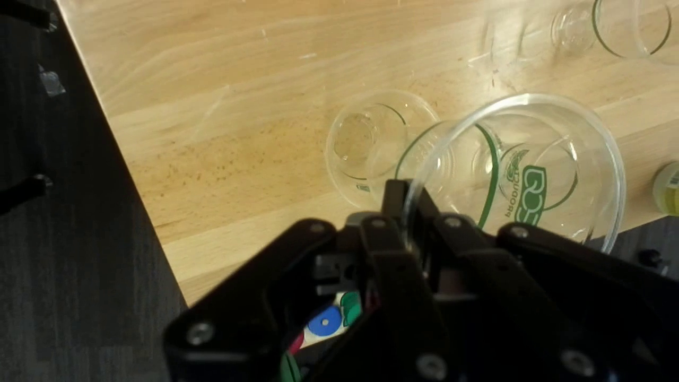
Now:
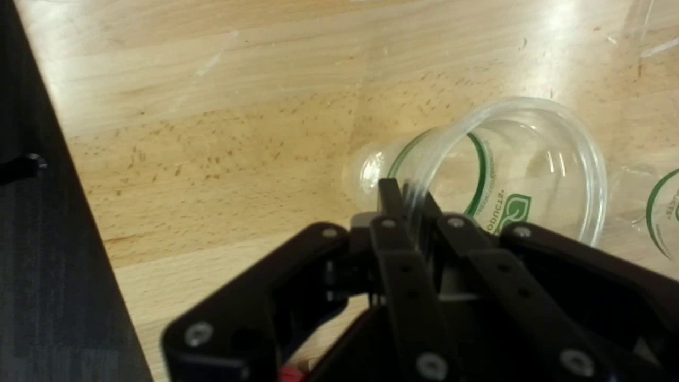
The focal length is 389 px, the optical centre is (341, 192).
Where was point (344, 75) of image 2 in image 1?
[299, 106]
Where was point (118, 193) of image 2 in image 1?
[161, 195]
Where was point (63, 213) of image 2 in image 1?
[70, 226]
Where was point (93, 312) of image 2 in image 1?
[106, 312]
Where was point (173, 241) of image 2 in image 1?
[199, 222]
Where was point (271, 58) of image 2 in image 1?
[251, 100]
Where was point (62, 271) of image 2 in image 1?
[75, 279]
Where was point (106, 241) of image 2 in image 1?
[156, 226]
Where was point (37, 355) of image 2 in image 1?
[59, 357]
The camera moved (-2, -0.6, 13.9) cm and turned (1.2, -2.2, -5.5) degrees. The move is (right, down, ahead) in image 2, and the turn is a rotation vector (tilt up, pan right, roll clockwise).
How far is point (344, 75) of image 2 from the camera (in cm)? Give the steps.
Same point in image 1: (299, 106)
Lens distortion: small
Without the rotation = (299, 106) rotated by (-1.2, 2.2, 5.5) degrees = (322, 112)
Parallax in y = 112 - 75 = 37 px
Pixels from centre = 112 - 192 = -80 px
Depth = (focal length · move down - pixels from centre · move ahead) / parallax = (389 · (-0.6) - (-80) · 13.9) / 37 = (-233.4 - (-1112)) / 37 = 878.6 / 37 = 23.7 cm
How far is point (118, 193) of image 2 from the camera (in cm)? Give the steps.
Same point in image 1: (161, 195)
Lens distortion: small
Without the rotation = (161, 195) rotated by (-1.2, 2.2, 5.5) degrees = (179, 187)
Parallax in x = 179 - 118 = 61 px
Pixels from centre = 179 - 341 = -162 px
Depth = (focal length · move right - pixels from centre · move ahead) / parallax = (389 · (-2) - (-162) · 13.9) / 61 = (-778 - (-2251.8)) / 61 = 1473.8 / 61 = 24.2 cm
